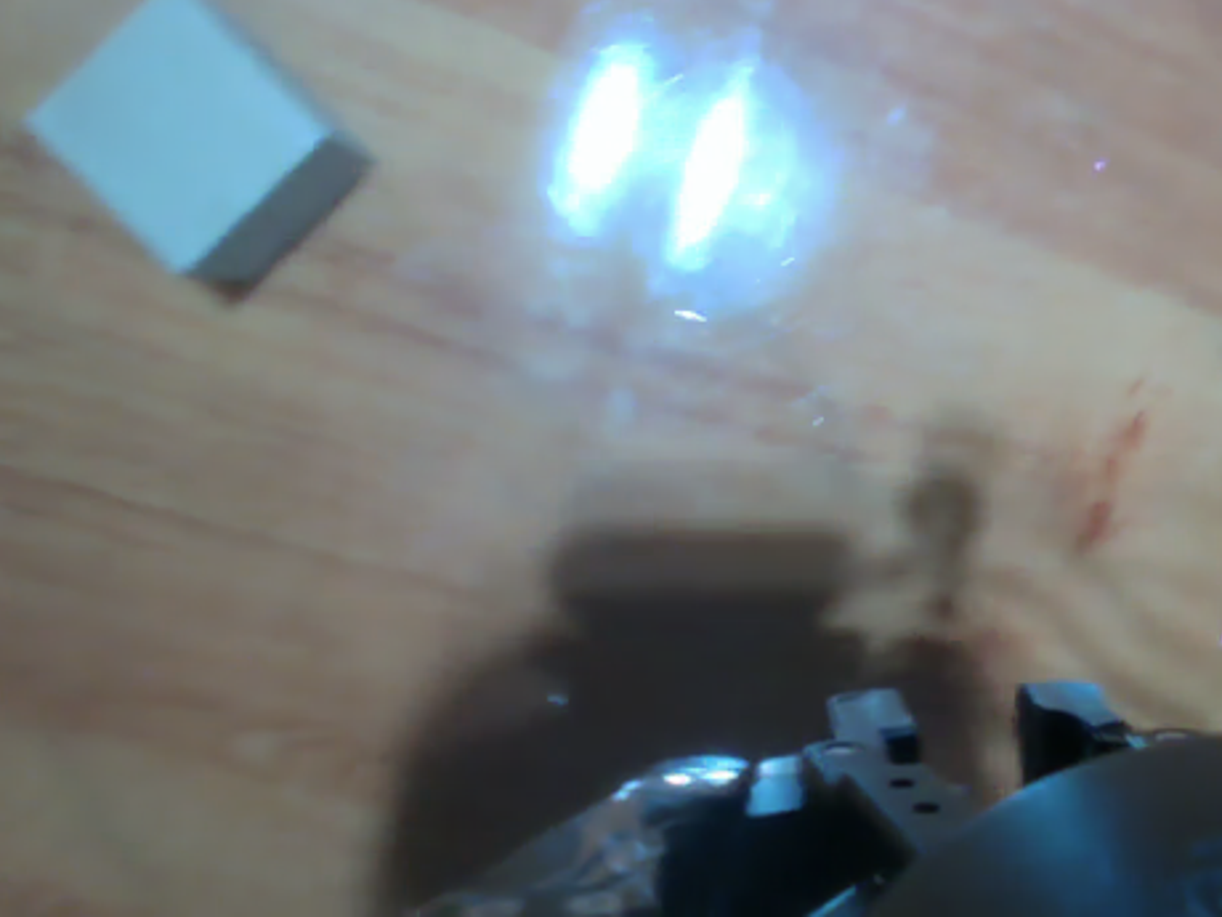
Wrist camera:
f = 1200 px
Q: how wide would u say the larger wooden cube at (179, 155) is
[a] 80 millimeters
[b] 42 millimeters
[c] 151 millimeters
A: [a] 80 millimeters
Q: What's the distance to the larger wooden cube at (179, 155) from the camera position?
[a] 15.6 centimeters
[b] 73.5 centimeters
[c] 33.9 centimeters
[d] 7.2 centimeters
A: [c] 33.9 centimeters
